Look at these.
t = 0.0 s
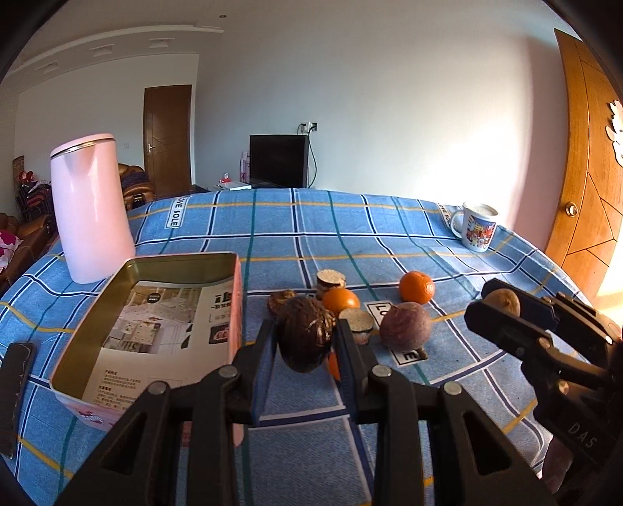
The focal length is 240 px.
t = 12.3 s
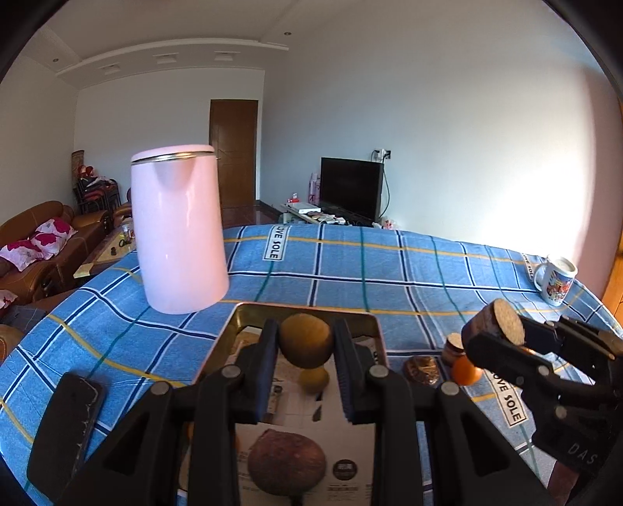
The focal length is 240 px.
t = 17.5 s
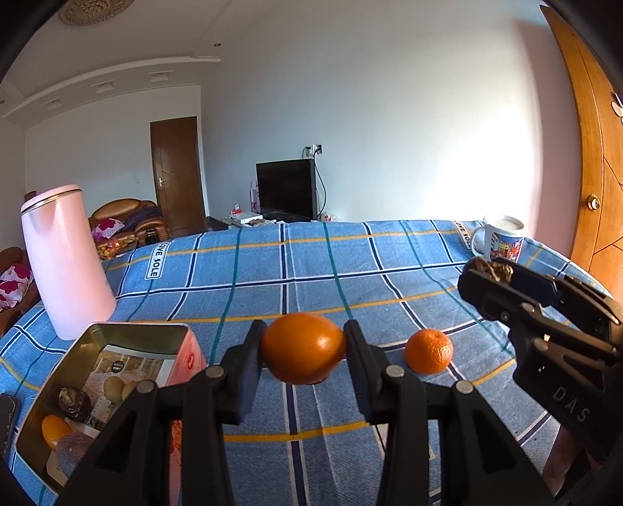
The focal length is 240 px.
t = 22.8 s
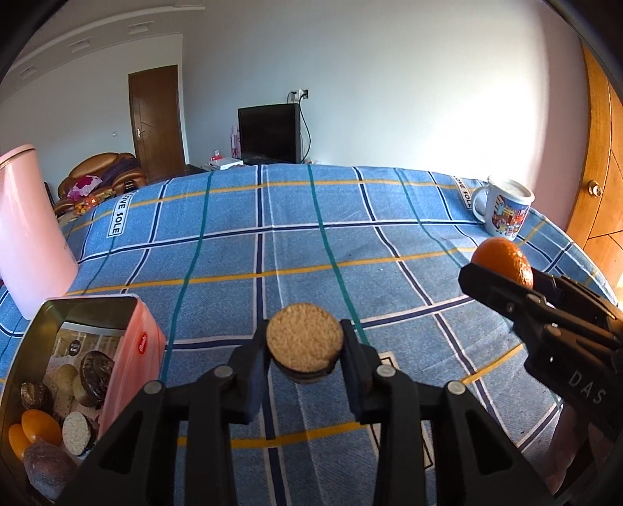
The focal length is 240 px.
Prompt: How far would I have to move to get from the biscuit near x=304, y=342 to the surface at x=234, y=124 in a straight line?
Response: about 2.663 meters

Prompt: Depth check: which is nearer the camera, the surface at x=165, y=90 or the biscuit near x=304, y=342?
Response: the biscuit near x=304, y=342

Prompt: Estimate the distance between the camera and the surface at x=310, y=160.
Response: about 1.518 meters

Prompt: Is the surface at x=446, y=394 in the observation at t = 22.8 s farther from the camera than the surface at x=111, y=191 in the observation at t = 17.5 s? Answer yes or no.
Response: no

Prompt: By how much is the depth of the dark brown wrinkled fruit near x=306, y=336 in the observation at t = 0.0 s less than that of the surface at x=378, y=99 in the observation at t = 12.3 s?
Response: 1.390 meters

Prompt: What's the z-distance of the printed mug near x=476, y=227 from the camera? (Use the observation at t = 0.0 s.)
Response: about 0.418 meters

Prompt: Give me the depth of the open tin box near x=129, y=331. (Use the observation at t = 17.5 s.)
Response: about 0.199 meters

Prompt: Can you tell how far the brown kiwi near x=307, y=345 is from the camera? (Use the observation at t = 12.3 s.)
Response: about 0.101 meters

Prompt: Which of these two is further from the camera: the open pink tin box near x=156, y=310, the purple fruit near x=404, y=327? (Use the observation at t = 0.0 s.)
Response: the open pink tin box

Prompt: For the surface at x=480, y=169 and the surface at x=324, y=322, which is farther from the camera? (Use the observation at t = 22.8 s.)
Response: the surface at x=480, y=169

